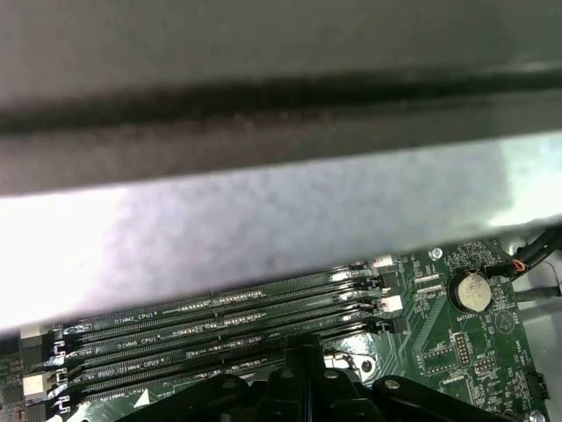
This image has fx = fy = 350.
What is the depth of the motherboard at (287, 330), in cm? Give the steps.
True span: about 24.4 cm
Edge pixels: (21, 333), (523, 329)
Apparent span = sqrt((523 - 21)^2 + (333 - 329)^2) = 502 px
Depth = focal length * true span / apparent span = 350 * 24.4 / 502 = 17.0 cm
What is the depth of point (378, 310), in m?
0.166
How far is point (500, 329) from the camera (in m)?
0.190
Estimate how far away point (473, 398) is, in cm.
17.9
